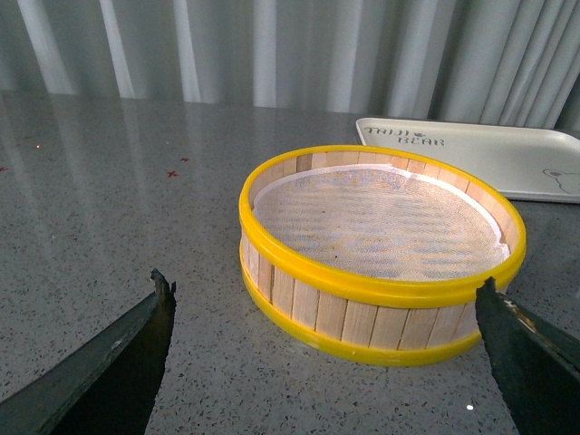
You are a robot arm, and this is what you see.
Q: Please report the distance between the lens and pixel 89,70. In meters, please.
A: Approximately 0.749 meters.
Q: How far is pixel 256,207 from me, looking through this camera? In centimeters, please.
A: Around 29.9 centimeters.
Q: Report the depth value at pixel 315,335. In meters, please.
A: About 0.235 meters from the camera.
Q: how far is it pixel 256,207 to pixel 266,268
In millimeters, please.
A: Approximately 74 millimeters.
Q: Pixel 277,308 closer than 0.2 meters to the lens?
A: no
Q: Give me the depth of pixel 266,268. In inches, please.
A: Depth: 9.5 inches.
